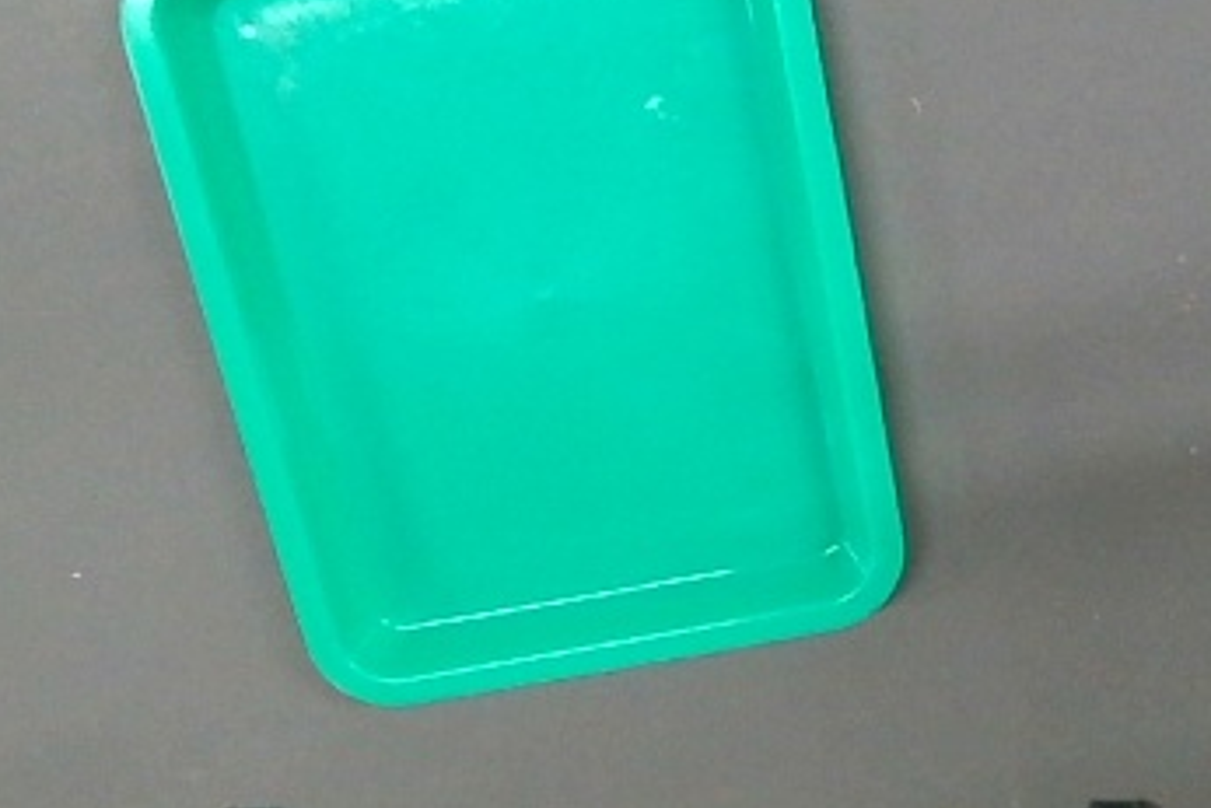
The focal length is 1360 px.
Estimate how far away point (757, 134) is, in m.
0.563
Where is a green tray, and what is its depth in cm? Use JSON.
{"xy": [495, 131], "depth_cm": 56.2}
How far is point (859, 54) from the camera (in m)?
0.558
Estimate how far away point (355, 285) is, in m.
0.578
